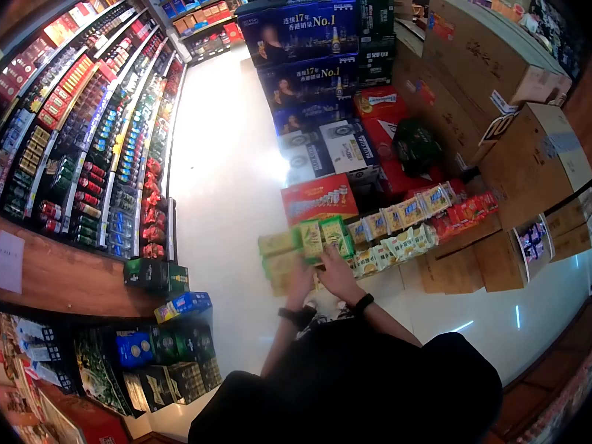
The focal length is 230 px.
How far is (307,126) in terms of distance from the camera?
3.238 feet

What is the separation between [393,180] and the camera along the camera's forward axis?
868 millimetres

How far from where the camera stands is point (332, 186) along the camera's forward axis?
89.0 cm

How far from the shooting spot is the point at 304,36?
549 mm

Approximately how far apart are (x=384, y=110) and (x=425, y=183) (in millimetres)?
433

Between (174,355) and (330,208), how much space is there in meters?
1.41

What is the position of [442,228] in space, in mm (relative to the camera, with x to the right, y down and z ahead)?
(499, 24, 658)

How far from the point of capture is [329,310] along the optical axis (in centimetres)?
144.1

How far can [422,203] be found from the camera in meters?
0.62

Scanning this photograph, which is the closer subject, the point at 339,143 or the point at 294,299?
the point at 294,299

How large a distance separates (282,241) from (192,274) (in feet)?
4.65

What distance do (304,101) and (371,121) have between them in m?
0.37

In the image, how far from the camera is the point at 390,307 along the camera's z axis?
1450 millimetres

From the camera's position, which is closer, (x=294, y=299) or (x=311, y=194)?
(x=294, y=299)

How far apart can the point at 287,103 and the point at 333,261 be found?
0.65m

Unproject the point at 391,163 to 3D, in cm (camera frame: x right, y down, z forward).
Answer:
(41.4, -25.0, 90.0)

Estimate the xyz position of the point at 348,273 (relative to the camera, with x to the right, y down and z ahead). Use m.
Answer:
(0.129, 0.127, 0.537)

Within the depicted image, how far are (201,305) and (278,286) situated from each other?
1.08m

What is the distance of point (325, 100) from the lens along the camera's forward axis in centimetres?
83.0

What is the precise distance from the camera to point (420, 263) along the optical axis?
4.517ft
